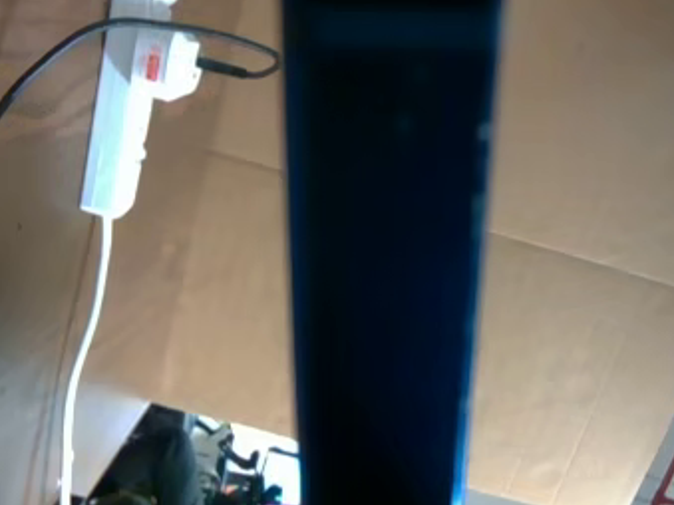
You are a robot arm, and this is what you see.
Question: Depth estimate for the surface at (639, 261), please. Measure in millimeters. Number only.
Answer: 875

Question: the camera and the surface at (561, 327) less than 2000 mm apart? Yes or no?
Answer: Yes

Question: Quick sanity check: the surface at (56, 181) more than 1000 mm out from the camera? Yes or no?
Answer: No

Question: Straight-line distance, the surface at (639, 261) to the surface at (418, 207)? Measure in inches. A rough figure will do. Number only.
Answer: 37

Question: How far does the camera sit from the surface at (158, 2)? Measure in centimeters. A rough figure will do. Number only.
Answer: 47

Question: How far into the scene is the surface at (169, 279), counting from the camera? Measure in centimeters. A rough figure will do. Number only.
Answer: 90

